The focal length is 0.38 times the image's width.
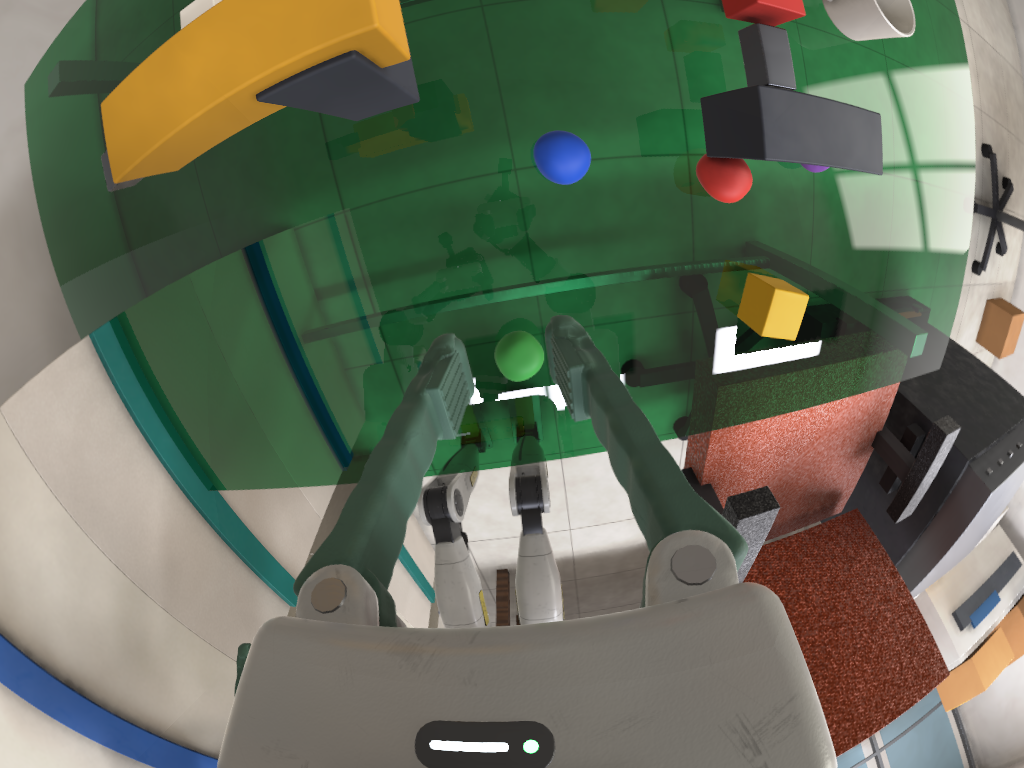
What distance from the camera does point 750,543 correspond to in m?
0.53

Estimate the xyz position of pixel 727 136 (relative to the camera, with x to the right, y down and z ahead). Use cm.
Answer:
(16.6, -19.1, 22.4)

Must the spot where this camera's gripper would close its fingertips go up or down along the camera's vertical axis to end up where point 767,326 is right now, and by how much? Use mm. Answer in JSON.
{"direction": "up", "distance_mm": 48}

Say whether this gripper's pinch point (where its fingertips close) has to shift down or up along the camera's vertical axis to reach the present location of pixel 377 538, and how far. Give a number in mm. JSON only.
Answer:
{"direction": "down", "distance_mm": 53}

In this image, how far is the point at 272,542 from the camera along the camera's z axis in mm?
720

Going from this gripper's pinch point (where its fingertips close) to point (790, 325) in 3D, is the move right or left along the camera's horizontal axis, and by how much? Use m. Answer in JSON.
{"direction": "right", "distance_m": 0.303}

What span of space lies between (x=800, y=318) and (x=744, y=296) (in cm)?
7.1

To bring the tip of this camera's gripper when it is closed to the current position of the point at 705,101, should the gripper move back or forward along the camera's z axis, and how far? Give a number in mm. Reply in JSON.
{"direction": "forward", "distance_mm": 57}

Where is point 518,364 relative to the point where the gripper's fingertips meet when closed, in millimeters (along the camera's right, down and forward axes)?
(8, -7, 203)

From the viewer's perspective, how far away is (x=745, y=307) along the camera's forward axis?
0.38 metres

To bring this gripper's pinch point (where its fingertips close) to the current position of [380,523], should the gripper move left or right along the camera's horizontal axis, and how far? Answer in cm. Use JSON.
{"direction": "left", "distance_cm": 3.4}

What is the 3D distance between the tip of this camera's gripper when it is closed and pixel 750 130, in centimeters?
23.6

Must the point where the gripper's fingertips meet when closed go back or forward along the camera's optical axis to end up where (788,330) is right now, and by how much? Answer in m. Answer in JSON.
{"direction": "forward", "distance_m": 0.169}

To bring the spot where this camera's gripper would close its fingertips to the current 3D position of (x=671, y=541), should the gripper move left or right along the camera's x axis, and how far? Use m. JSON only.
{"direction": "right", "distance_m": 0.034}

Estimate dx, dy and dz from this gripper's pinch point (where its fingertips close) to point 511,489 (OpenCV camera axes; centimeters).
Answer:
(0.1, 24.4, 65.4)

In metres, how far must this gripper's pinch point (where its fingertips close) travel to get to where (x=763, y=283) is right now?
0.33

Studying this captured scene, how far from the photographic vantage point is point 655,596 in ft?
0.20

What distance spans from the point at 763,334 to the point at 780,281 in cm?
7.6

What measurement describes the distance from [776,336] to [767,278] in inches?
2.63

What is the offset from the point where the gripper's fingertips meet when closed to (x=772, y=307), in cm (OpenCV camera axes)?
(27.0, -6.7, 15.5)
